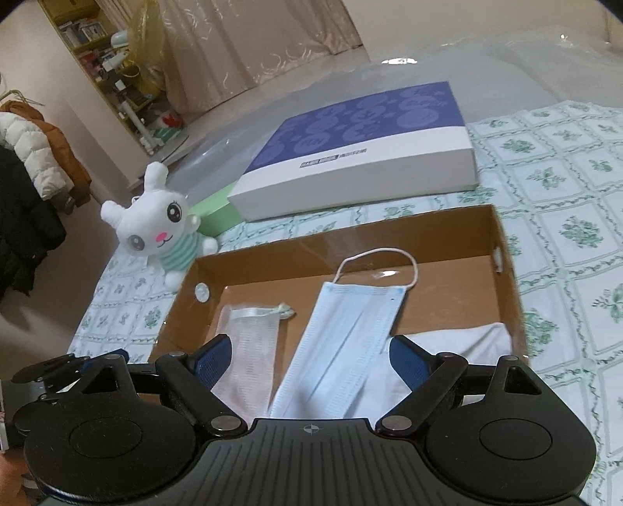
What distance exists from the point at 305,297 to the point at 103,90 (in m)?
1.931

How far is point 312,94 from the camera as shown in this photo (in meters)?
0.800

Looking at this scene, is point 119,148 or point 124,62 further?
point 119,148

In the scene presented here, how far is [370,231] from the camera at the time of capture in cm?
25.5

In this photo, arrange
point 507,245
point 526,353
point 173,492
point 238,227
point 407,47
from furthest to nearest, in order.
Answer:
1. point 407,47
2. point 238,227
3. point 507,245
4. point 526,353
5. point 173,492

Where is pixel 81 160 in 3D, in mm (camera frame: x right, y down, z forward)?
(-1347, -633, 1222)

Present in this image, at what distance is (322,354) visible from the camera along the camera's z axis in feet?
0.827

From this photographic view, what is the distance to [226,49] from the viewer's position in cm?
141.9

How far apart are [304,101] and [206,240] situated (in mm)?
599

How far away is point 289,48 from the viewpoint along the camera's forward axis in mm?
1424

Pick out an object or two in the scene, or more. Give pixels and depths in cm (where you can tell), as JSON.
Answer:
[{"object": "pale blue face mask", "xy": [350, 323], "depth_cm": 25.9}, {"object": "white cloth", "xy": [460, 343], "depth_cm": 18.0}, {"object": "mesh pouch", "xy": [249, 338]}]

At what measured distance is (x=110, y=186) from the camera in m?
1.393

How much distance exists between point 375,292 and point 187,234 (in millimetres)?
307

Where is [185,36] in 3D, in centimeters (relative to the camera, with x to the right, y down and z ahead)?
(-83.4, -154.3, 133.3)

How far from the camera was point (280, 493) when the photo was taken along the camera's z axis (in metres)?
0.040

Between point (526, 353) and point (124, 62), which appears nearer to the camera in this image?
point (526, 353)

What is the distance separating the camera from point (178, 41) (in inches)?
53.21

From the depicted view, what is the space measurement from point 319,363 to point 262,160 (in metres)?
0.357
